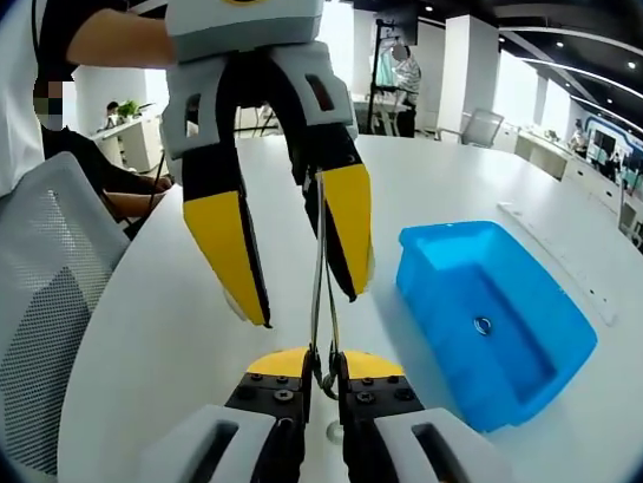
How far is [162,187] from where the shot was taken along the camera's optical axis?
28.60 inches

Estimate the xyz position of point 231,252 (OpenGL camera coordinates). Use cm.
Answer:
(-2.9, -0.3, -7.6)

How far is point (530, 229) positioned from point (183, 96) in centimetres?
45.4

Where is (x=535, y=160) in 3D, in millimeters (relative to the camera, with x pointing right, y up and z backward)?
(2580, 980, -2067)

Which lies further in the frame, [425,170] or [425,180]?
[425,170]

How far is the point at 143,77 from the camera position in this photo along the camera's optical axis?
280.2 centimetres

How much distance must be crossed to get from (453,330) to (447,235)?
0.097m

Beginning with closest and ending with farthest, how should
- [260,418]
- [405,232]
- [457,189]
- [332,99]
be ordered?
[260,418]
[332,99]
[405,232]
[457,189]

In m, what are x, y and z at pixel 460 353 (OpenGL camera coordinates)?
(0.085, -0.069, -0.125)

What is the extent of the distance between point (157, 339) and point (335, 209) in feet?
0.578

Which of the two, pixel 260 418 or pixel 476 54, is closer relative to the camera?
pixel 260 418

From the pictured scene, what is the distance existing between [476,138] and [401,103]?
81.9cm

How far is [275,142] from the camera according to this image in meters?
0.609

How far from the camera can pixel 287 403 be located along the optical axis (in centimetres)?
6.5

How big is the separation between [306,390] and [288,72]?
5.22 inches

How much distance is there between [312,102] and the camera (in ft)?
0.312

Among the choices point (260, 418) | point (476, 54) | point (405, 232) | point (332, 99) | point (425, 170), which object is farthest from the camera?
point (476, 54)

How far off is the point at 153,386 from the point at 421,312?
0.672ft

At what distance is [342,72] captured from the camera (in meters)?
3.405

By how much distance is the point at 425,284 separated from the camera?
0.539 feet

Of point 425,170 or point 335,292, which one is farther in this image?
point 425,170

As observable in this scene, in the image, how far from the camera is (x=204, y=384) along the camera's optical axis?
0.439 ft

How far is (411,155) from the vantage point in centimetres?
55.2
